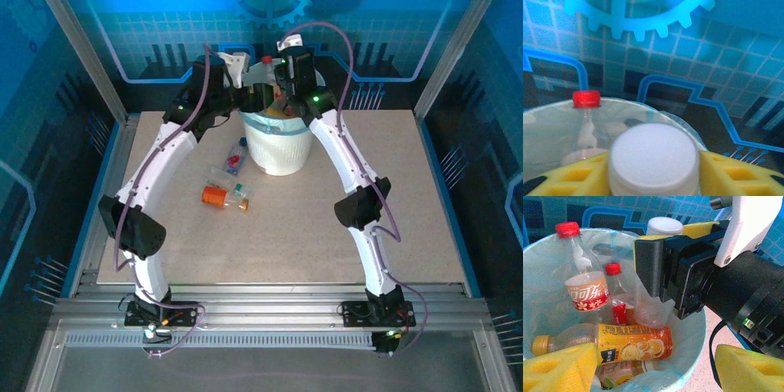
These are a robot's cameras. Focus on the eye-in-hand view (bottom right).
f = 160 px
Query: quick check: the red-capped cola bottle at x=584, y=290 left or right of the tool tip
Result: left
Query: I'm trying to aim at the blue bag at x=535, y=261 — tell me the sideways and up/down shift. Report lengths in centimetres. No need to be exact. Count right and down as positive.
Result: -15, -2
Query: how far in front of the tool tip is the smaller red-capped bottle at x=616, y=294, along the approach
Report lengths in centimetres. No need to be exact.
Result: 23
